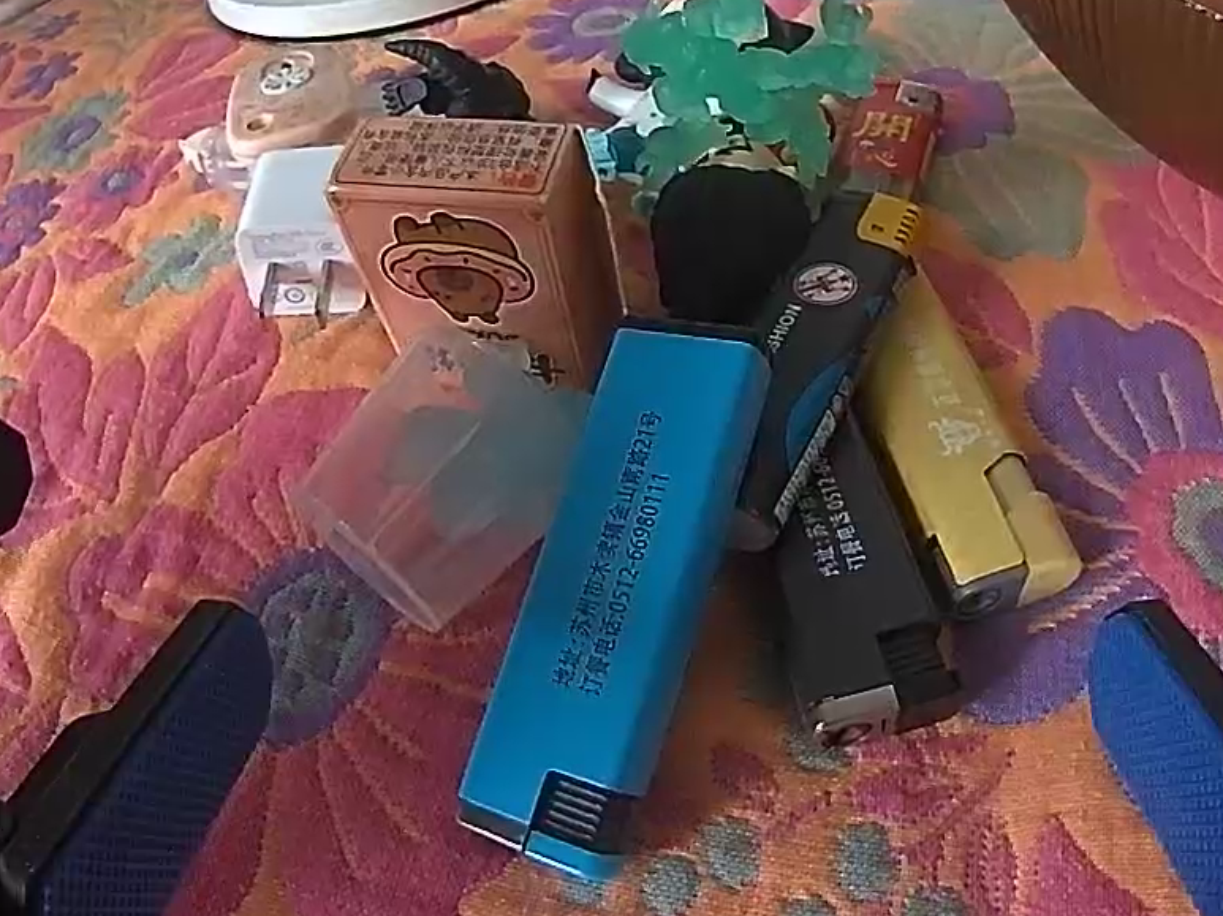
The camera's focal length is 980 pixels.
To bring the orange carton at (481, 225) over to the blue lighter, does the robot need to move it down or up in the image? down
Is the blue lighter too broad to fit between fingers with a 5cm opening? No.
